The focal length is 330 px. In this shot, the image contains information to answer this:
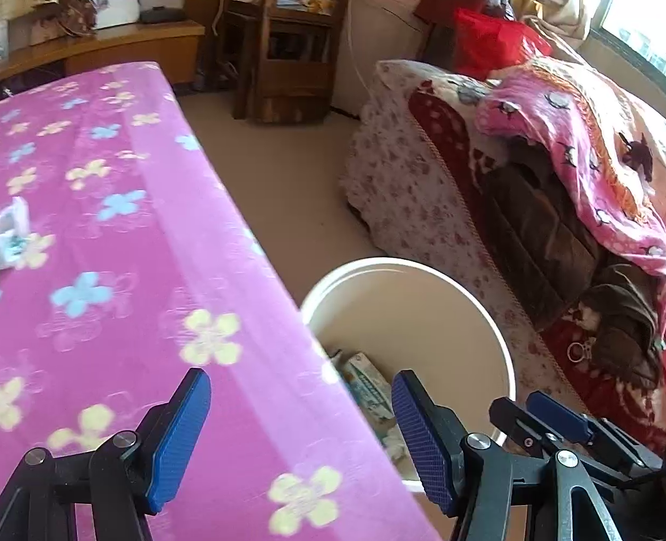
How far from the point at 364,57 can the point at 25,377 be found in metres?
1.567

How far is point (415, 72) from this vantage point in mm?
637

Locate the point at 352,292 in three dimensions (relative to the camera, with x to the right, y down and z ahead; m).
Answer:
(0.023, 0.026, 0.394)

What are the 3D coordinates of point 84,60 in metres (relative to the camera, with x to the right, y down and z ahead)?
(-0.857, -0.793, 0.752)

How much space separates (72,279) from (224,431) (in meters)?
0.146

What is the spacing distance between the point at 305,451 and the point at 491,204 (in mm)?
510

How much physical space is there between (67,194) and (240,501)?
27.8 cm

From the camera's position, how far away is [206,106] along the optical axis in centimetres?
128.0

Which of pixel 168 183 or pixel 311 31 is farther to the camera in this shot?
pixel 311 31

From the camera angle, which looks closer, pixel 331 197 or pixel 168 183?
pixel 168 183

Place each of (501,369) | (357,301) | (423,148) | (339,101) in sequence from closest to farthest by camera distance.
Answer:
(501,369), (357,301), (423,148), (339,101)

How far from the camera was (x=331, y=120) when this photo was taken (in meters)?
1.457

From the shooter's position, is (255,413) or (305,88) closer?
(255,413)

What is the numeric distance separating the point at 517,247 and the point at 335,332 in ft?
1.094

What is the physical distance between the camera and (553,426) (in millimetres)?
173

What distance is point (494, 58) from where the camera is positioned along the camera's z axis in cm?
66.4

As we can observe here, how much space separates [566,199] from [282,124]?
1.154 metres

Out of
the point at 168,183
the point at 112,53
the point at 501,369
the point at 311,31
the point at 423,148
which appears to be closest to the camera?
the point at 168,183

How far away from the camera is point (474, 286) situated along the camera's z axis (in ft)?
2.094

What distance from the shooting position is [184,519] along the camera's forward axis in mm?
112

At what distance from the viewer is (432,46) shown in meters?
1.193

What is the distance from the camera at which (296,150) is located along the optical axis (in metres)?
1.181

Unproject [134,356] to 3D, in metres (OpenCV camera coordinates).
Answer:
(-0.111, 0.047, 0.157)
